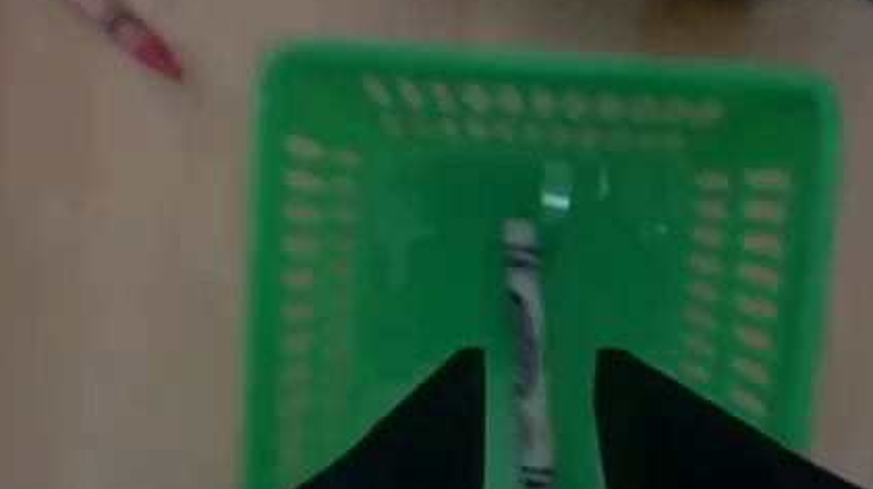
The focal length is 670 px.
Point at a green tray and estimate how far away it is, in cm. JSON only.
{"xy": [353, 301], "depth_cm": 18.3}
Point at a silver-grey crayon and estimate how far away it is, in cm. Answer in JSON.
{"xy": [523, 334], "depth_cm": 18.2}
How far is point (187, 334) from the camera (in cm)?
18.9
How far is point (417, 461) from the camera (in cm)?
6.7
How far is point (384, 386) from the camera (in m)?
0.190
